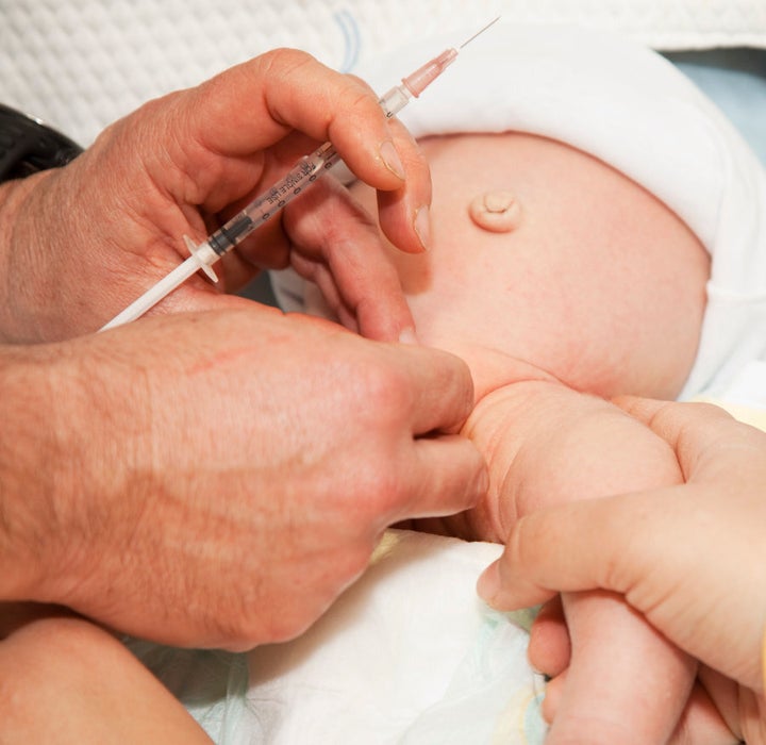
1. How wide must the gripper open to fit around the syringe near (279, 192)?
0.6 centimetres.
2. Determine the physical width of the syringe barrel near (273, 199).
0.7 centimetres.
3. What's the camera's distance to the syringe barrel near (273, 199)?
41.4 centimetres.
